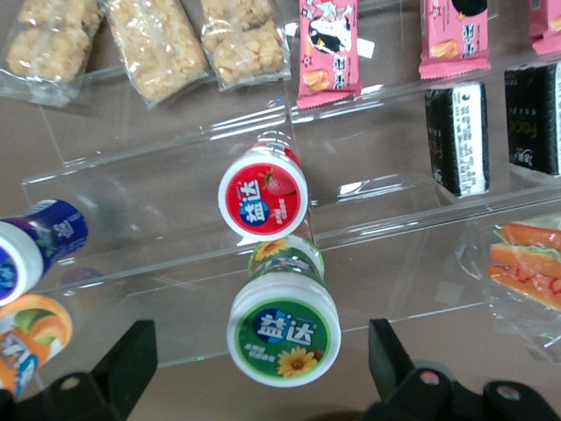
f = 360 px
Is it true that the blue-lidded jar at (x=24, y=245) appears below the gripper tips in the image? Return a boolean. false
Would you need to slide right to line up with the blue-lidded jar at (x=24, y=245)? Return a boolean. false
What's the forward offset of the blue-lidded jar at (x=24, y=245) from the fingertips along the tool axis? about 8.1 centimeters
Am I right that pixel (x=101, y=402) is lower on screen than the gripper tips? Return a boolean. true
